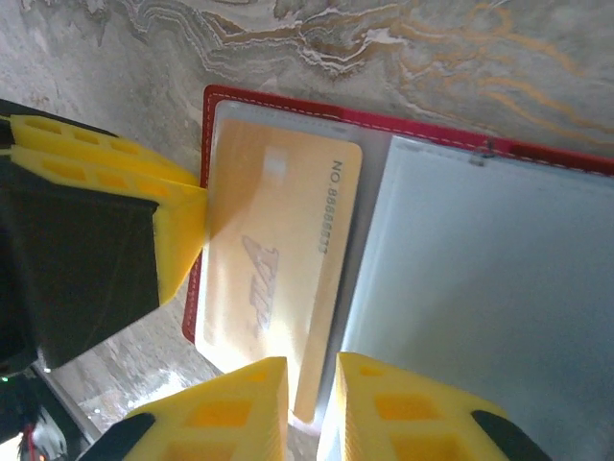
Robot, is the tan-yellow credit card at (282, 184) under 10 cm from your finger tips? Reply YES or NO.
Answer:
YES
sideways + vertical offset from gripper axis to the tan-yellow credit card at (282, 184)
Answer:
left: 0.8 cm, up: 3.8 cm
